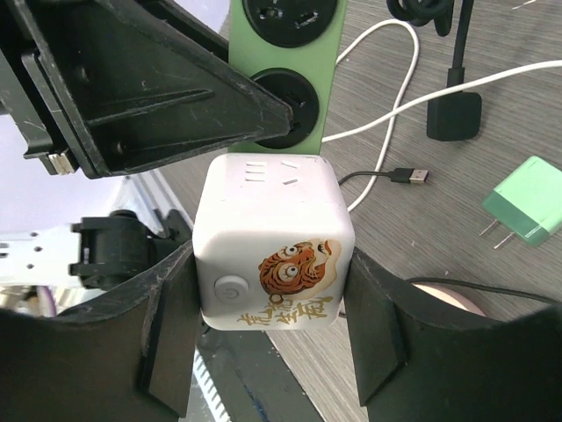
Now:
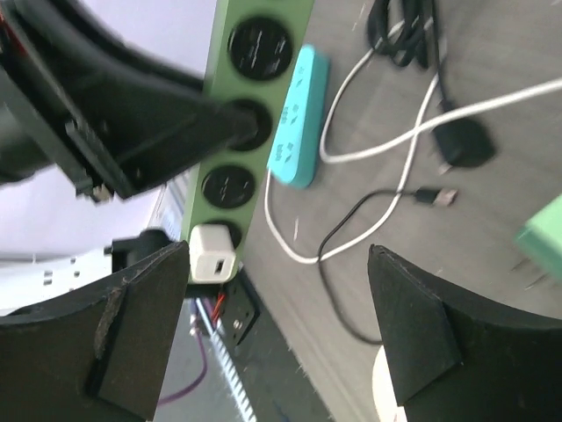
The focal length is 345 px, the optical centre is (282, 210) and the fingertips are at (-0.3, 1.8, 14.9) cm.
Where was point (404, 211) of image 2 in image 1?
[379, 190]
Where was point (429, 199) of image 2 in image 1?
[404, 178]
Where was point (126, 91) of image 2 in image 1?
[124, 32]
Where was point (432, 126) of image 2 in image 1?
[412, 106]
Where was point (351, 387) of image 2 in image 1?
[326, 361]
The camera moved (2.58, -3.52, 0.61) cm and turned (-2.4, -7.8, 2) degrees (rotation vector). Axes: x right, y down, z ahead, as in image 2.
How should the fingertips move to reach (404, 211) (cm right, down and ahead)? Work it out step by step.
Same point in image 1: (379, 190)
Lens distortion: small
Corrected for the turn = (379, 190) rotated by (2.4, 7.8, -2) degrees = (431, 170)
Parallax in y = 170 - 211 = -41 px
Pixels from centre = 170 - 210 = -40 px
Depth = (focal length * move down - pixels from centre * move ahead) / parallax = (345 * (-3.52) - (-40) * 0.61) / (-41) = (-1214.4 - (-24.4)) / (-41) = -1190 / (-41) = 29.0 cm
Right of the camera = (x - centre x) * depth / focal length = (404 - 282) * 29.0 / 345 = 10.3 cm
Down from the camera = (y - centre y) * depth / focal length = (211 - 210) * 29.0 / 345 = 0.1 cm
Offset = (right, down, depth) - fingertips = (10.3, 0.1, 29.0) - (-0.3, 1.8, 14.9) = (10.6, -1.7, 14.1) cm
Would the fingertips close on that exact spot? no
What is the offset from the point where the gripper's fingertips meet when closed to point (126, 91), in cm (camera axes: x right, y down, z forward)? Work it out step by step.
Same point in image 1: (124, 32)
Lens distortion: small
Corrected for the turn = (124, 32) rotated by (2.4, 7.8, -2) degrees = (169, 28)
Parallax in y = 28 - 91 = -63 px
Pixels from centre = 28 - 210 = -182 px
Depth = (focal length * move down - pixels from centre * move ahead) / parallax = (345 * (-3.52) - (-182) * 0.61) / (-63) = (-1214.4 - (-111.02)) / (-63) = -1103.38 / (-63) = 17.5 cm
Right of the camera = (x - centre x) * depth / focal length = (126 - 282) * 17.5 / 345 = -7.9 cm
Down from the camera = (y - centre y) * depth / focal length = (91 - 210) * 17.5 / 345 = -6.0 cm
Offset = (right, down, depth) - fingertips = (-7.9, -6.0, 17.5) - (-0.3, 1.8, 14.9) = (-7.6, -7.8, 2.6) cm
Would the fingertips close on that exact spot? no
